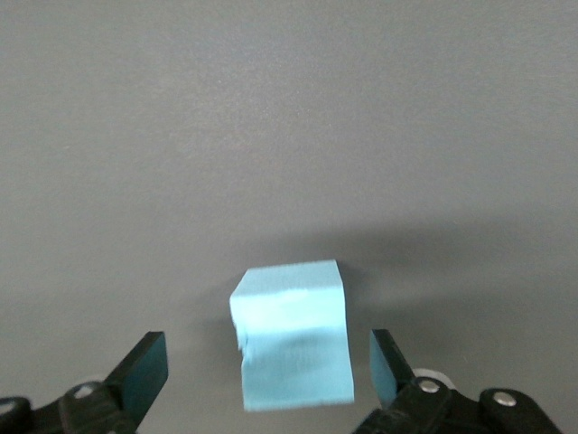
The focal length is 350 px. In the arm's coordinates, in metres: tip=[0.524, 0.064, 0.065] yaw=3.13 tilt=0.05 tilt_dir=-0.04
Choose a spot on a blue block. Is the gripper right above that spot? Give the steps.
Blue block: pixel (287, 307)
Spot straight below the gripper: (270, 349)
Error right in the picture ≈ 0.009 m
Error up in the picture ≈ 0.021 m
Picture right, in the arm's axes = (cos(yaw), sin(yaw)) = (cos(3.13), sin(3.13)) = (-1.000, 0.012)
Picture up, in the arm's axes = (-sin(yaw), cos(yaw)) = (-0.012, -1.000)
Move = error right × picture right + error up × picture up = 0.009 × (-1.000, 0.012) + 0.021 × (-0.012, -1.000) = (-0.009, -0.021) m
Target = tip + move = (0.524, 0.064) + (-0.009, -0.021) = (0.515, 0.043) m
Distance to move = √((-0.009)² + (-0.021)²) = 0.023 m
Lined up (within 0.02 m)? 0.023 ≥ 0.02, so no
